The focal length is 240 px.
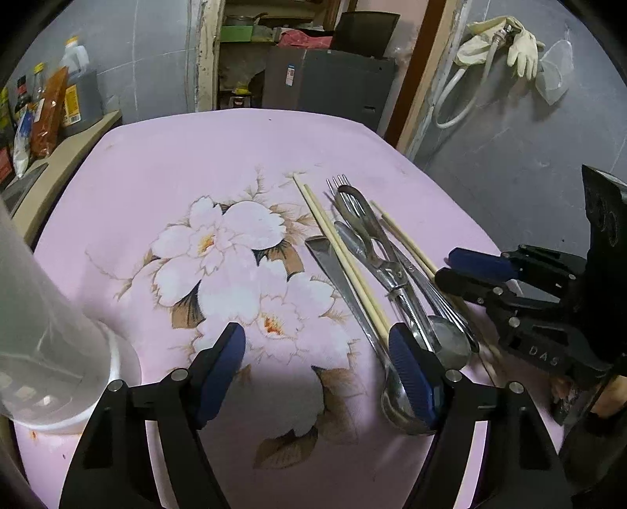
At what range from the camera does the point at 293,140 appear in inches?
10.61

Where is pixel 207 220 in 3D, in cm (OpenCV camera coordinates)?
(-8.0, -3.3, 16.5)

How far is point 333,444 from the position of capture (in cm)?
9.3

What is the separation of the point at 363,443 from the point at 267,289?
0.340 ft

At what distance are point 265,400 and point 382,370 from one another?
0.222ft

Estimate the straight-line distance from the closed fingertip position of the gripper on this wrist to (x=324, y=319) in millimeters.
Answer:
11

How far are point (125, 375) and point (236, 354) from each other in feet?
0.21

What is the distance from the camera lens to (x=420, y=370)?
3.03 inches

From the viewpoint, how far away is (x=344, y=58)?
736mm

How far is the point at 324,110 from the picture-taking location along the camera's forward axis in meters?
0.92

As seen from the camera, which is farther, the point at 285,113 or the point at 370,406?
the point at 285,113

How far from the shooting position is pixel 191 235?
0.15 meters

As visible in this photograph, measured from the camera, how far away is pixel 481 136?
0.59 metres

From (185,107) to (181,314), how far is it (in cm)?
58.7

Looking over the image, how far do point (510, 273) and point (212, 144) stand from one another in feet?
1.04

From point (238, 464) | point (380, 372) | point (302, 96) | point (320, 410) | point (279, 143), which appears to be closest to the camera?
point (238, 464)

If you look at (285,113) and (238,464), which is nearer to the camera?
(238,464)

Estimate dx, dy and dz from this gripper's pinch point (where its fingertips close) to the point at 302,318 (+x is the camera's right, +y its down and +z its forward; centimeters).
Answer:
(-0.7, -0.4, 0.5)

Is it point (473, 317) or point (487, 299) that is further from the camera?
point (473, 317)

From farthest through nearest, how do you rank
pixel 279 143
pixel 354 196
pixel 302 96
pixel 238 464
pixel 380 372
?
pixel 302 96
pixel 279 143
pixel 354 196
pixel 380 372
pixel 238 464

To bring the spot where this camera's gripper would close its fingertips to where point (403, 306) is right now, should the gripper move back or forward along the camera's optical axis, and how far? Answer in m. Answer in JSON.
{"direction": "forward", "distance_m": 0.022}

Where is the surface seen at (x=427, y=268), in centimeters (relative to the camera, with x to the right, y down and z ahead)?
(8.9, 0.3, 17.6)

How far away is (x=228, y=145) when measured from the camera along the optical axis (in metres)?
0.24

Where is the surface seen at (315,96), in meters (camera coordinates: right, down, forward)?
(0.002, -0.719, 0.849)

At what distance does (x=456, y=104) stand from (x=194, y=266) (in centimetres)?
95.6

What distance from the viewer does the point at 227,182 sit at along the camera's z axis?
197 millimetres

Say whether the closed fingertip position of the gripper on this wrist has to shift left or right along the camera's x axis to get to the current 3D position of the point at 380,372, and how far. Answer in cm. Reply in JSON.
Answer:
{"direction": "right", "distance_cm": 3.8}
